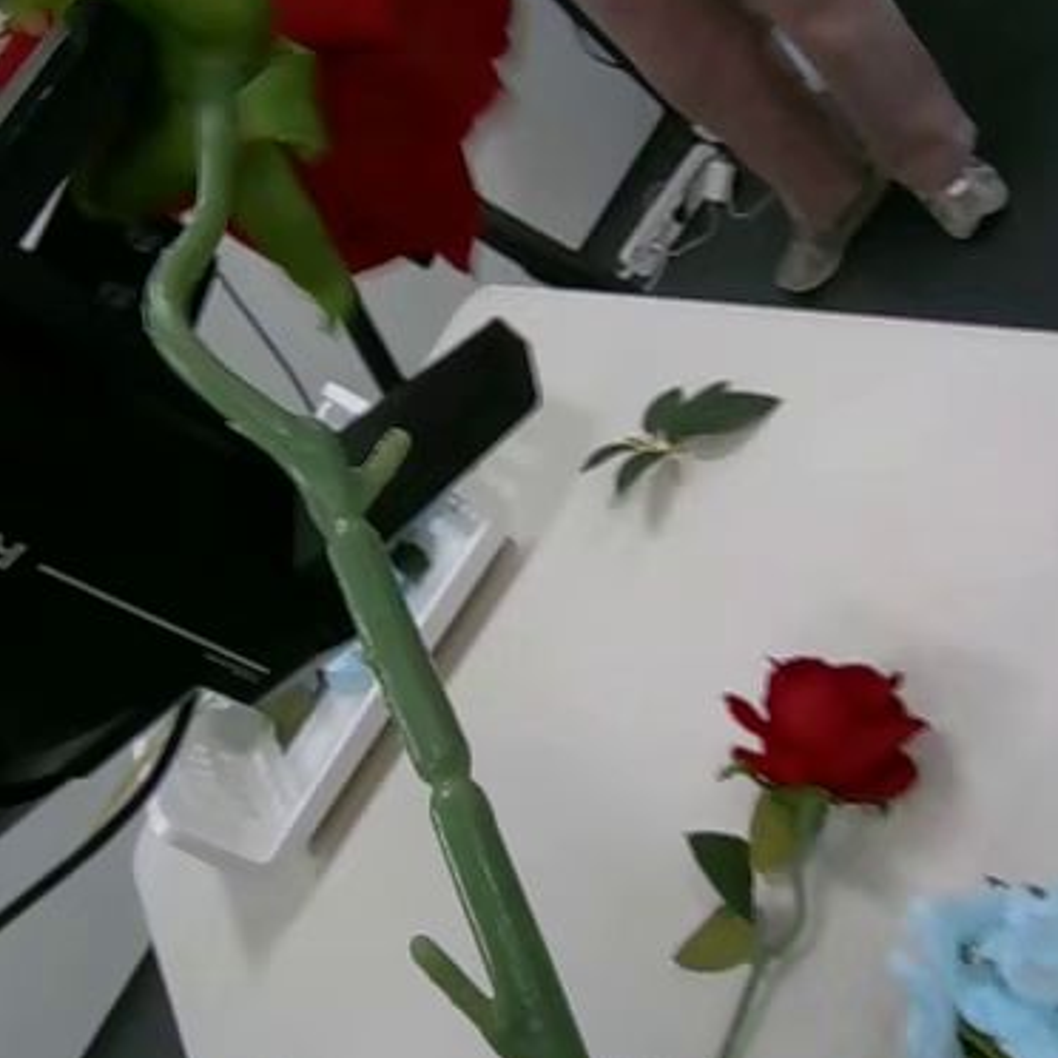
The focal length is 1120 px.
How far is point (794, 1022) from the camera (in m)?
0.507
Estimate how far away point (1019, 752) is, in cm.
49.0
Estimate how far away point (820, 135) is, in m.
1.869
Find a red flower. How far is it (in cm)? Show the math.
Position in the image: (846, 735)
Opposite edges: (732, 715), (906, 742)
Span in the image = √((906 − 732)² + (742 − 715)²) = 176 px
Actual span ≈ 8.0 cm
Depth = focal length × actual span ÷ span in the image = 1120 × 8.0 ÷ 176 = 50.9 cm
